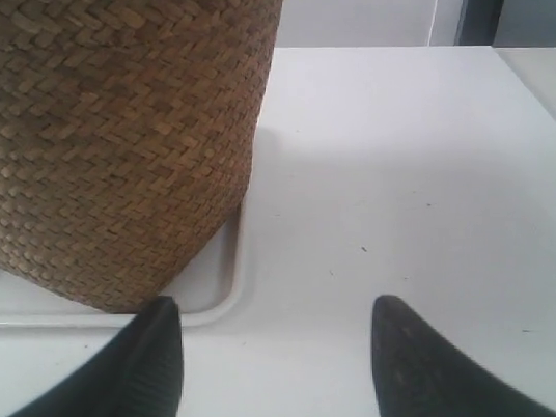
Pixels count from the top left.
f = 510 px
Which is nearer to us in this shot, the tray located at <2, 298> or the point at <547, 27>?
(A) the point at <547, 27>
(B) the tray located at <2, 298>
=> (B)
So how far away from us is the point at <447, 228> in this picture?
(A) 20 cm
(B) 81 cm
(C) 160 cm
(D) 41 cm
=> (D)
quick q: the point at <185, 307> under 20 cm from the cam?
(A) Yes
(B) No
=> (B)
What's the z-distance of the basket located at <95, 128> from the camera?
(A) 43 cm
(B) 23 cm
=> (B)
